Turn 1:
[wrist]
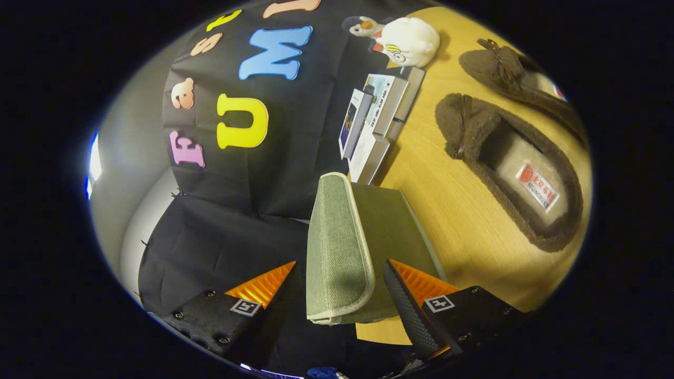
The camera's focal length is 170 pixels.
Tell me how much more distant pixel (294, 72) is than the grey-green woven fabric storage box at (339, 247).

355 mm

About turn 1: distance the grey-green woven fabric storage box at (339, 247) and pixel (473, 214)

176 mm

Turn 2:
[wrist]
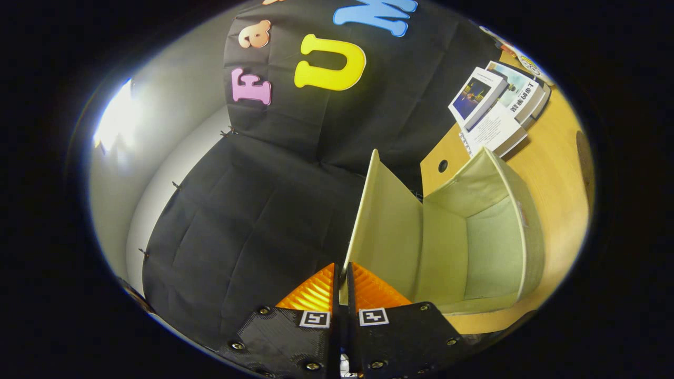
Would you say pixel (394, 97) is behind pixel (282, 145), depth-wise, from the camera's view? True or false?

false

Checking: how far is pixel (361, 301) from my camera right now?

83 mm

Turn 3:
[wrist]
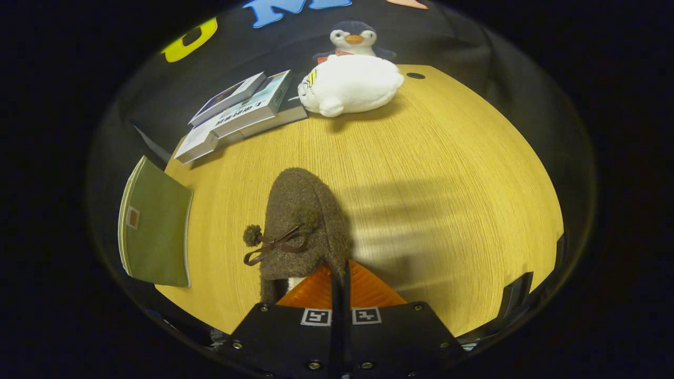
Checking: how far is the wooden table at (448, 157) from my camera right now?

210 mm

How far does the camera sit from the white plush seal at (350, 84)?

213 mm

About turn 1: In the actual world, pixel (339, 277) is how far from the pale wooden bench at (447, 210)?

192 mm

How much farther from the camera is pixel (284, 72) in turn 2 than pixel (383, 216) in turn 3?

382 mm

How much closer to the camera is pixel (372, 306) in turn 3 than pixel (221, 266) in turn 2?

560 mm

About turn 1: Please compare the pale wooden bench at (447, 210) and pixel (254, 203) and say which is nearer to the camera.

the pale wooden bench at (447, 210)

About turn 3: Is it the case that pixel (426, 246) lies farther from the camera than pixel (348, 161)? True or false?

false

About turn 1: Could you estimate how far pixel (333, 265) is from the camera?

154 mm

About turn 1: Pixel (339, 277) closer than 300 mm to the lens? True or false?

true

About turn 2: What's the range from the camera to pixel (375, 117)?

707 mm

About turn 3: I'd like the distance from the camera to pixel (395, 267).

173 mm

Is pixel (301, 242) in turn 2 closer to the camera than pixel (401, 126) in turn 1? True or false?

false

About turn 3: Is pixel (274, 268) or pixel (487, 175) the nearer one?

pixel (274, 268)

